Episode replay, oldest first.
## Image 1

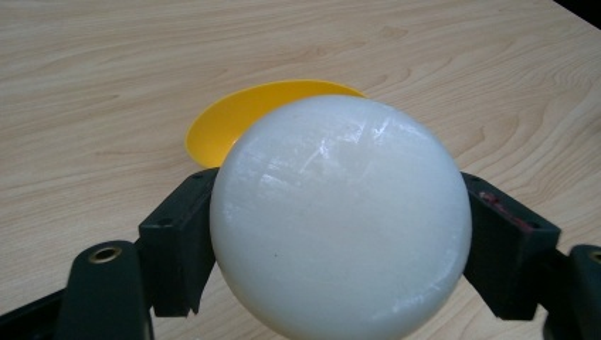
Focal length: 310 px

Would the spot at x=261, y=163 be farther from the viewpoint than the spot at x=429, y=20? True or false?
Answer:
false
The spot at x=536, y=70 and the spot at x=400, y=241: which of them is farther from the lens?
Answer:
the spot at x=536, y=70
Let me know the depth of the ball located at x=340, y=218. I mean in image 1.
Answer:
6.9cm
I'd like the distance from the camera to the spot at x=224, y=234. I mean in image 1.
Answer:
7.1cm
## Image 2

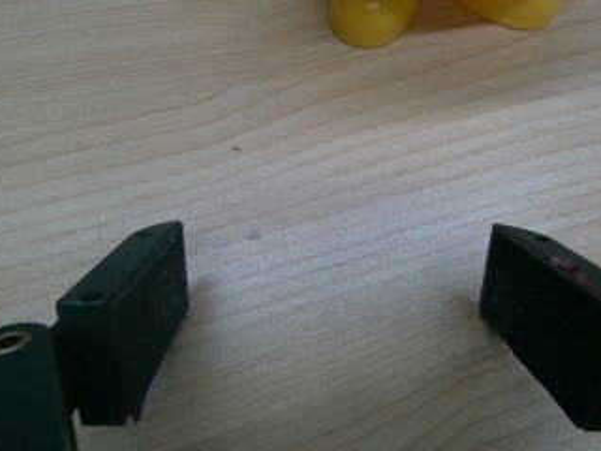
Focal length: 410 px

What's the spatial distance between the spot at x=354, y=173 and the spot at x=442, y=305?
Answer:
4.5cm
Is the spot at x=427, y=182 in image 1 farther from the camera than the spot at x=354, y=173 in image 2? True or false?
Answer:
false
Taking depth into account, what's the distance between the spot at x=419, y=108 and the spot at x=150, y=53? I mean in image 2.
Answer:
9.7cm
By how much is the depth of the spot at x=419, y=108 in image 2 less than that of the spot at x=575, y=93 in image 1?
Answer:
21.3cm
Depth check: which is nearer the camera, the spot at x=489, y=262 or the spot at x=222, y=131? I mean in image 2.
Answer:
the spot at x=489, y=262
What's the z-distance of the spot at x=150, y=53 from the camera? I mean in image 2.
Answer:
14.7cm
